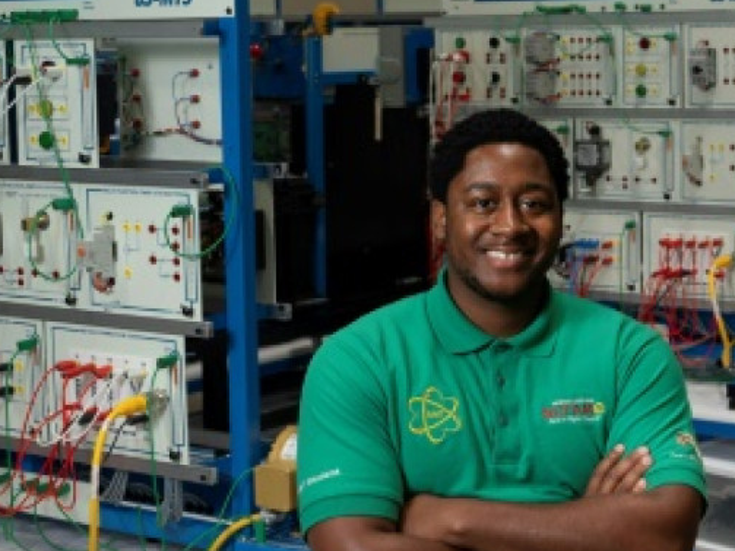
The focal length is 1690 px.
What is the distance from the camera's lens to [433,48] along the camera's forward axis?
607cm

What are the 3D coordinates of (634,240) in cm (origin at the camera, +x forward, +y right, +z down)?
(560, 89, -12)

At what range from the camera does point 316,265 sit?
5257 mm

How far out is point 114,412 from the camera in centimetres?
341

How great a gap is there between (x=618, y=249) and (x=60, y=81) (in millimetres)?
2623

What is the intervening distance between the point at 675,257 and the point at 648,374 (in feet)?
10.3

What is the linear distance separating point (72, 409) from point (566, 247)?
254 cm

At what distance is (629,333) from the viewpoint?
2478 millimetres

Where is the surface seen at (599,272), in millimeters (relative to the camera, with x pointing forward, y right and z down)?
(5712, 789, -10)

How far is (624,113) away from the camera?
5584 millimetres

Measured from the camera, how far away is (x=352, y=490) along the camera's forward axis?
2377 mm

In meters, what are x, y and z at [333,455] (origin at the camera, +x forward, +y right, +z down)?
(2.41, -0.05, 0.25)

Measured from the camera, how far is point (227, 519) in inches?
136

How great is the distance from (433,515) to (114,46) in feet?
4.92

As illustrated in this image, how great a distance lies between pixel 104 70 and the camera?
347 centimetres

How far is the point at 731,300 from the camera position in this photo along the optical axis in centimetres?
540

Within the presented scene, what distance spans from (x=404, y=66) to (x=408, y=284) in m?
0.91
